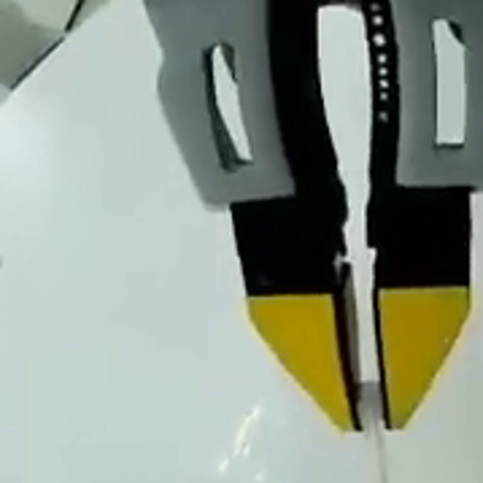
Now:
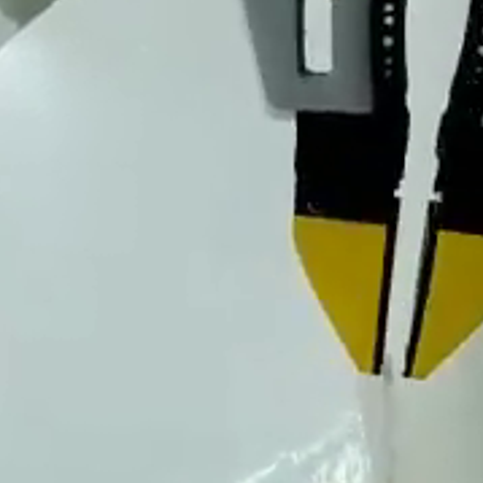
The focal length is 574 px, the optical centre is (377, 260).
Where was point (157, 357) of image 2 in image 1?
[176, 401]
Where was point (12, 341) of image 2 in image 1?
[35, 400]
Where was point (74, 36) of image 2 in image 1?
[61, 96]
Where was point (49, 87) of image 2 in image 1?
[43, 149]
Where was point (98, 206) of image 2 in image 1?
[103, 262]
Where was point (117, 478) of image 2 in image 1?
out of view
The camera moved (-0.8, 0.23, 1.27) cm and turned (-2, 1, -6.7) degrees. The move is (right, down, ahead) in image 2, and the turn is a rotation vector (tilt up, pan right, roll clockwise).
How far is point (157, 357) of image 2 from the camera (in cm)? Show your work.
In image 1: (176, 401)
Lens distortion: too large to triangulate
Depth ≈ 28.8 cm
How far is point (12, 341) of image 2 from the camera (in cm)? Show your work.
In image 1: (35, 400)
Lens distortion: too large to triangulate
Depth ≈ 37.1 cm
